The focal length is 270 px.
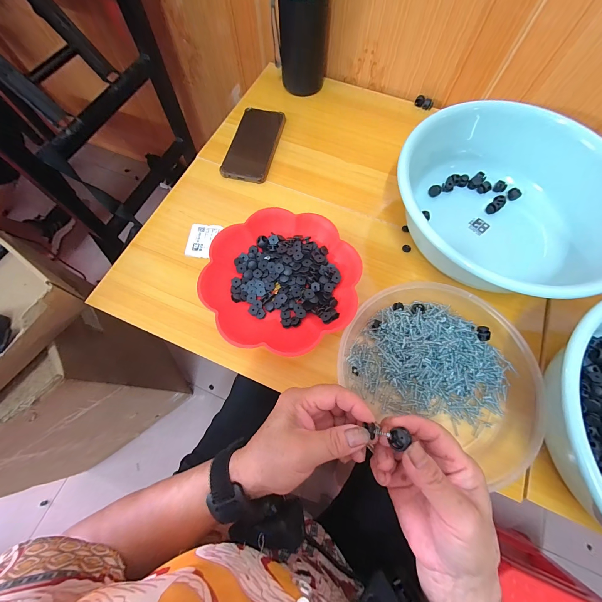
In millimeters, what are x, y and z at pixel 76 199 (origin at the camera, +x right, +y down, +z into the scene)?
(-488, -221, 596)

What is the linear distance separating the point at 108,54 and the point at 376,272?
103.4cm

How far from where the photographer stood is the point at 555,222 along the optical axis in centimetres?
40.6

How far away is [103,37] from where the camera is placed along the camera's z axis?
2.580 ft

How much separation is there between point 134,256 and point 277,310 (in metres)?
0.23

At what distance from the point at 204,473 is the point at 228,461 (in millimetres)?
25

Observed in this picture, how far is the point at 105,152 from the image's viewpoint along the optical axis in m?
1.14

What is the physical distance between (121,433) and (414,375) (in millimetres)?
712

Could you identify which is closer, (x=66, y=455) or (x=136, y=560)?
(x=136, y=560)

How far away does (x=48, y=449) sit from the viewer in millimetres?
483

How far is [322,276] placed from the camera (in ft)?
1.23

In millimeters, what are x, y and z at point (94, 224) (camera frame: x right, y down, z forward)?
(-481, -177, 639)

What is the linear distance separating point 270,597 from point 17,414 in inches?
15.16

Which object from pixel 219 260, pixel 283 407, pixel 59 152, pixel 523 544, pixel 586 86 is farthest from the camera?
pixel 523 544

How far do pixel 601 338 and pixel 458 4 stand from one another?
1.712ft

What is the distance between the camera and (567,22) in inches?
15.26

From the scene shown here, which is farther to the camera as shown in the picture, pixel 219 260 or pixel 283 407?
pixel 219 260

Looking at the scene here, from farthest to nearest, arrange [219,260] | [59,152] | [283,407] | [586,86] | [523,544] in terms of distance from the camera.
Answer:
[523,544]
[59,152]
[586,86]
[219,260]
[283,407]

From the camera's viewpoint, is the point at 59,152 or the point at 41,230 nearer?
the point at 59,152

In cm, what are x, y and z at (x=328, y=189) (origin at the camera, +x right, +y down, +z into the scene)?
(4.7, -19.1, 47.1)

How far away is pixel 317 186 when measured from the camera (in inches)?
18.61

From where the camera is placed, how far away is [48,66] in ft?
1.58

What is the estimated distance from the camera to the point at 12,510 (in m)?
0.67
